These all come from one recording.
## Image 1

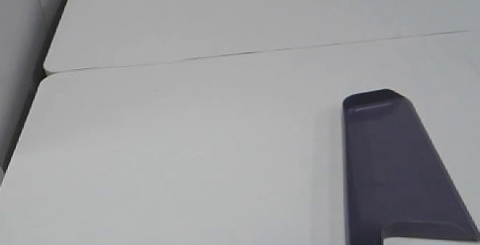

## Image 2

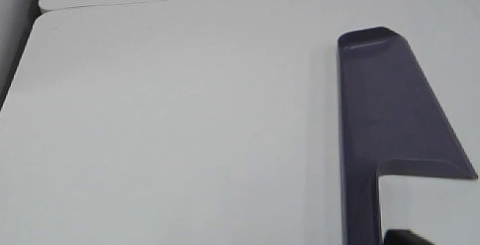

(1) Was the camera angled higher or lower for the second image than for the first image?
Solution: lower
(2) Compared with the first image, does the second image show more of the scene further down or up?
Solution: down
